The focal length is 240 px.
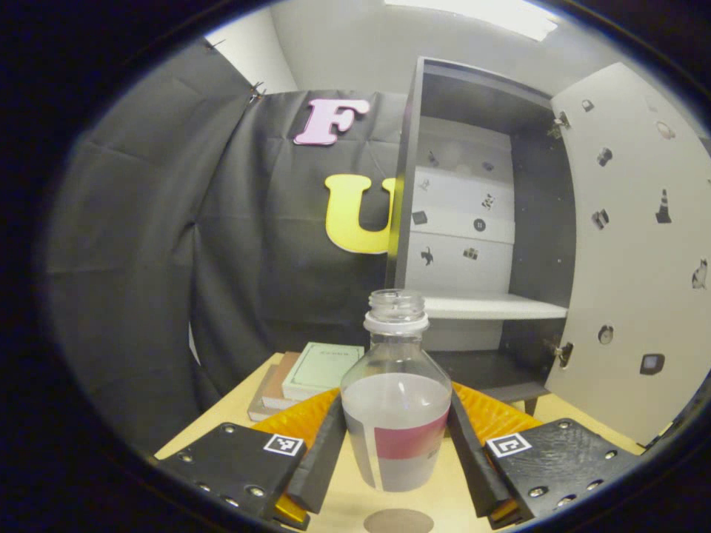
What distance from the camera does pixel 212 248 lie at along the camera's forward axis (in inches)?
31.65

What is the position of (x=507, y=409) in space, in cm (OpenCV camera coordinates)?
(7.3, 8.4, 8.0)

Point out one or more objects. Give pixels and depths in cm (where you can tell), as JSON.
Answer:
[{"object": "bottle", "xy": [395, 391], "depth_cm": 9.5}, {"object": "round brown coaster", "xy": [399, 521]}, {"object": "cabinet", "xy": [475, 222], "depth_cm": 61.1}, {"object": "light wooden table", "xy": [235, 407], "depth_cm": 42.4}]

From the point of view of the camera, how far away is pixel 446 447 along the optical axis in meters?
0.340

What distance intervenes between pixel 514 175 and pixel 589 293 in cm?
51.6

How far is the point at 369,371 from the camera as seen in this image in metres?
0.106

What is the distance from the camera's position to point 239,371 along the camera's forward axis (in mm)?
809

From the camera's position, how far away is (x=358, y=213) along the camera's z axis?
81.2 cm

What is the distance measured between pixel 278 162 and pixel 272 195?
0.546 feet

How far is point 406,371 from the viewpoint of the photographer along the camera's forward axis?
101 millimetres

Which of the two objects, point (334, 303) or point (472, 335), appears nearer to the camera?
point (472, 335)

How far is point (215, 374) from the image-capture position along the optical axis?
802 millimetres

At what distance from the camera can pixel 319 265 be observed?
2.643 ft

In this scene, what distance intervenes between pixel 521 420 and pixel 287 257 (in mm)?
818

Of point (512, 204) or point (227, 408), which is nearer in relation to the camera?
point (227, 408)

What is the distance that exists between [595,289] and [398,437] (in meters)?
0.444

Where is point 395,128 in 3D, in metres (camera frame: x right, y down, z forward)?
(0.143, -0.673, 0.843)

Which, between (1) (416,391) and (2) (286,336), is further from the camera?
(2) (286,336)
